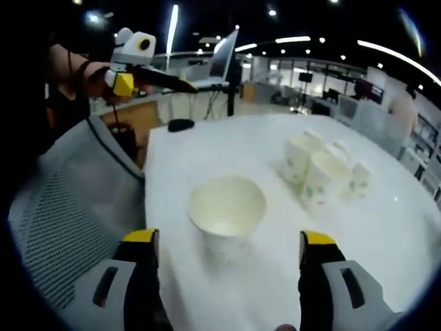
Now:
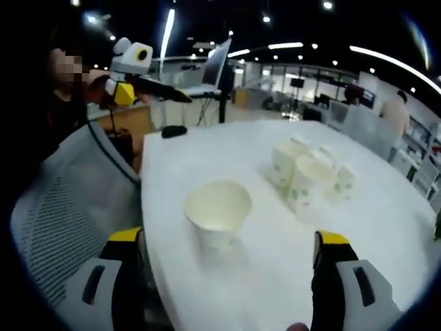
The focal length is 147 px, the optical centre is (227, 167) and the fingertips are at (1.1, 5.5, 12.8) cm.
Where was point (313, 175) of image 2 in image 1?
[329, 171]
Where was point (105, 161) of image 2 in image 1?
[105, 156]
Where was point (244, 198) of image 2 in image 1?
[256, 194]
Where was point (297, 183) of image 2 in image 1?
[312, 180]
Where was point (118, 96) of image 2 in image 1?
[117, 87]
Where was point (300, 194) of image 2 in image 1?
[315, 191]
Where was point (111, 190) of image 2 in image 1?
[113, 186]
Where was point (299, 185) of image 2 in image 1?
[314, 182]
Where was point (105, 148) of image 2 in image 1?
[104, 142]
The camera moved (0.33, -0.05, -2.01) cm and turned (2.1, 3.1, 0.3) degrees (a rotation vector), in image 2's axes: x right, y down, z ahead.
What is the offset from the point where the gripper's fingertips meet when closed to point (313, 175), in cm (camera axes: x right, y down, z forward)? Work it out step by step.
In image 1: (329, 171)
Lens distortion: too large to triangulate
Depth by eye: about 20.1 cm
Right of the camera: about 13.5 cm
Down from the camera: about 1.2 cm
Offset = (right, down, depth) - fingertips = (13.5, 1.2, 20.1) - (1.1, 5.5, 12.8) = (12.4, -4.3, 7.3) cm
Would closing now pinch that exact spot? no
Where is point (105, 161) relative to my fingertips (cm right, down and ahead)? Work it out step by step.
In image 1: (105, 156)
Lens distortion: too large to triangulate
Depth by eye: about 19.5 cm
Right of the camera: about -22.0 cm
Down from the camera: about -1.1 cm
Offset = (right, down, depth) - fingertips = (-22.0, -1.1, 19.5) - (1.1, 5.5, 12.8) = (-23.1, -6.6, 6.7) cm
Would closing now pinch that exact spot? no
